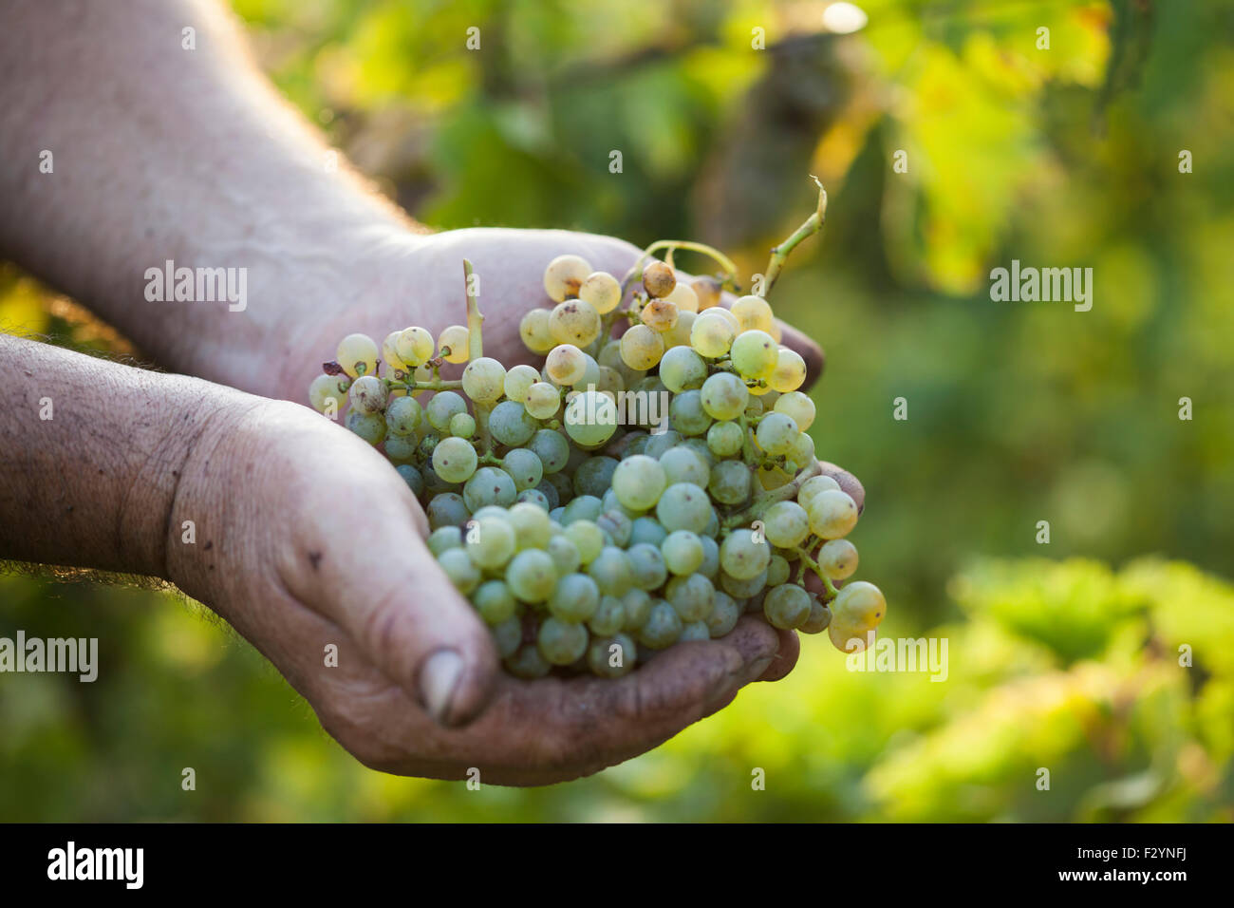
The actual distance between the grape stem near 794,239 and the bunch of grapes near 615,473 is close to 9.2 centimeters.
The distance of pixel 142,249 from pixel 68,232 is about 3.6 centimeters.
The 3D distance between pixel 579,641 and pixel 46,382 comes to 18.2 centimeters.
The camera sees the grape stem near 794,239 at a depth of 42.2 centimeters.
In the comparison between pixel 68,232 and pixel 579,641, the closer to the camera is pixel 579,641.
Between pixel 46,382 and pixel 142,249, the one that comes first in depth is pixel 46,382.
The distance from the camera to the bunch of grapes near 615,473 is 38.9 centimeters.
